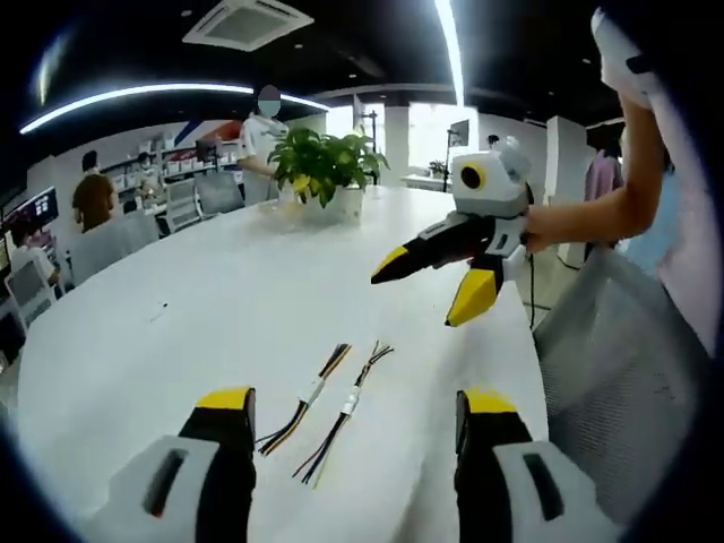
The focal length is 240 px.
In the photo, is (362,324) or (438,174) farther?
(438,174)

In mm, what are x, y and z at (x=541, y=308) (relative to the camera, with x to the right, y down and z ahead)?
(1592, 245, 1652)

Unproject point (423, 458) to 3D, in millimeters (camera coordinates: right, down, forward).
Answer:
(52, 148, 152)

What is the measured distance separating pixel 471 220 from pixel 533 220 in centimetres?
7.5

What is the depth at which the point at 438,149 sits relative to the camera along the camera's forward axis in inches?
188.28

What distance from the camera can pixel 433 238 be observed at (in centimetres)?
22.3

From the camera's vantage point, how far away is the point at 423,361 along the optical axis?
25.5cm

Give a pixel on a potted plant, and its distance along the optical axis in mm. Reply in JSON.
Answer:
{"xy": [329, 170], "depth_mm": 655}

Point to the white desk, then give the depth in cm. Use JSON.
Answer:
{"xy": [170, 339], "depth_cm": 25.8}

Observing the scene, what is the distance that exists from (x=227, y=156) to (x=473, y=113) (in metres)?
5.73

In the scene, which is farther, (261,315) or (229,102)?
(229,102)

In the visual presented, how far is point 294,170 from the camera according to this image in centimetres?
64.4

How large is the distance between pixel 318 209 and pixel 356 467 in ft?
2.25

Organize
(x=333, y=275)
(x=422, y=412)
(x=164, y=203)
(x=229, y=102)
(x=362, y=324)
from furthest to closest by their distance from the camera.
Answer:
(x=229, y=102), (x=164, y=203), (x=333, y=275), (x=362, y=324), (x=422, y=412)

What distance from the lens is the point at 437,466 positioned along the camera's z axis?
14.4 centimetres

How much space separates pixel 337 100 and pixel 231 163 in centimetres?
314.5

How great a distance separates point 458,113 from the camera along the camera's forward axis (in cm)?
416.6

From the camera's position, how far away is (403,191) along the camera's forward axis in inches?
60.71

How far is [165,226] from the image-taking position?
7.286ft
